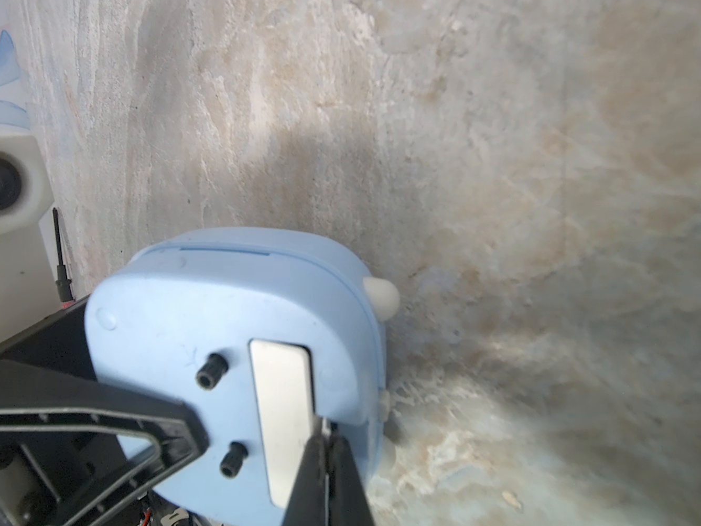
- lens-to-surface at [87, 174] distance: 31.1 cm
- camera-nearest of the surface at [117, 507] and the surface at [149, 187]: The surface at [117, 507]
- measured depth of the surface at [96, 197]: 30.6 cm
